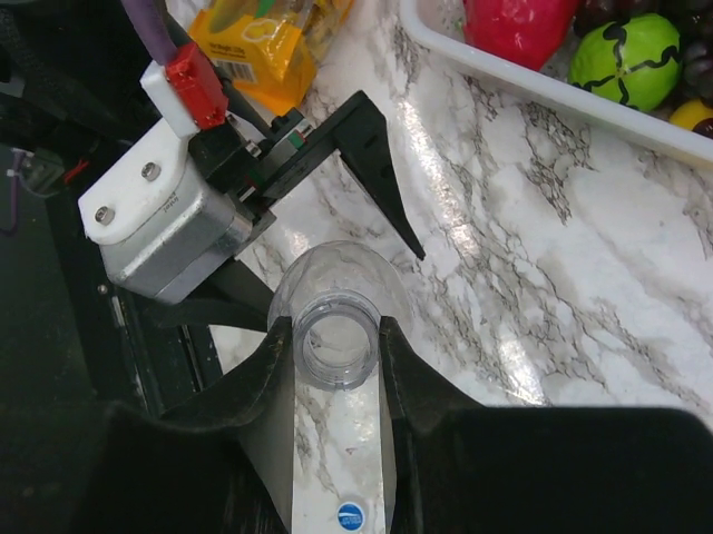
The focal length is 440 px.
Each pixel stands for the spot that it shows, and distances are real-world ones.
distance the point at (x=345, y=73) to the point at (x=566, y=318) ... 33.2 centimetres
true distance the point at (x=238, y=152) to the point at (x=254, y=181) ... 5.3 centimetres
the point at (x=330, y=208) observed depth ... 45.6 centimetres
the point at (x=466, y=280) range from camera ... 42.2 centimetres
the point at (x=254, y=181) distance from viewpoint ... 18.7 centimetres
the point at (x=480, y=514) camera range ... 3.2 centimetres
